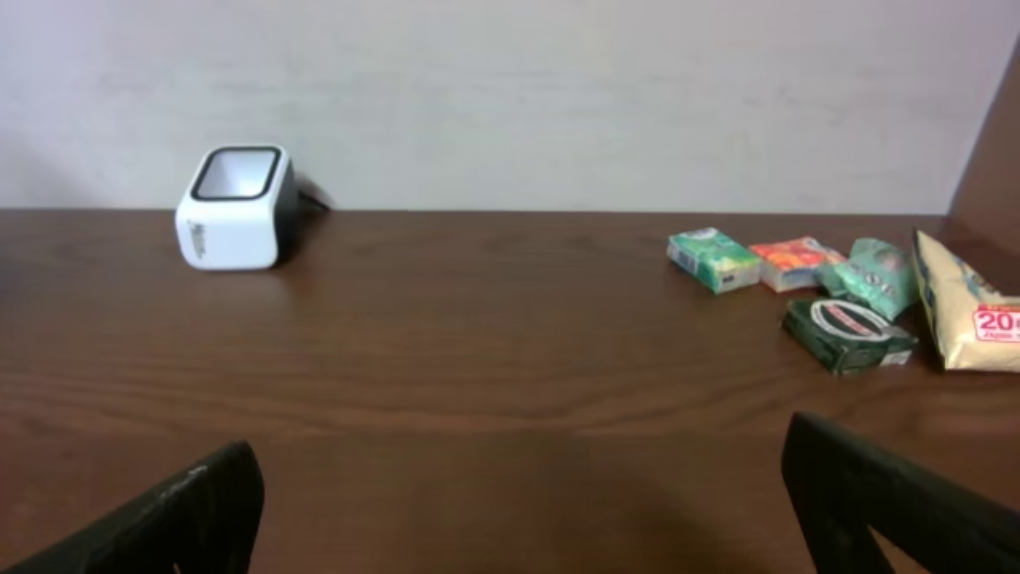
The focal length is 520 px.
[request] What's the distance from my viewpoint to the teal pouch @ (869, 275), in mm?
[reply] 433
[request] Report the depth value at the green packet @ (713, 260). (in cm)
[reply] 46.4
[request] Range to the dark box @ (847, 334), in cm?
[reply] 38.0
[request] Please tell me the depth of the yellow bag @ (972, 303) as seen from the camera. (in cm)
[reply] 37.2
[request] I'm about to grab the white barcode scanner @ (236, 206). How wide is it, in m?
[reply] 0.110
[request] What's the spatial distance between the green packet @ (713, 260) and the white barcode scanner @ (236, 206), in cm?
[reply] 43.4
